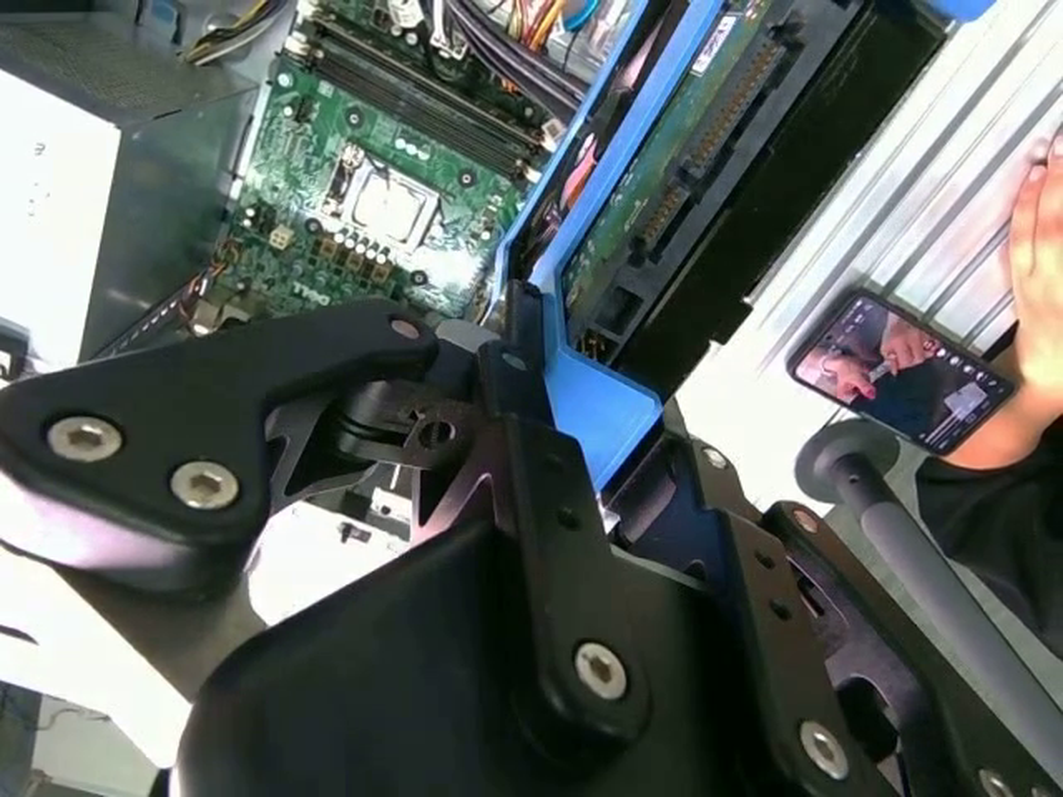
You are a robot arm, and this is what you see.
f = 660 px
[request] How far off is the phone at pixel <876, 361> from whoever took this picture?
[reply] around 47 centimetres
[request] What's the actual width across the phone at pixel <876, 361>?
[reply] around 8 centimetres
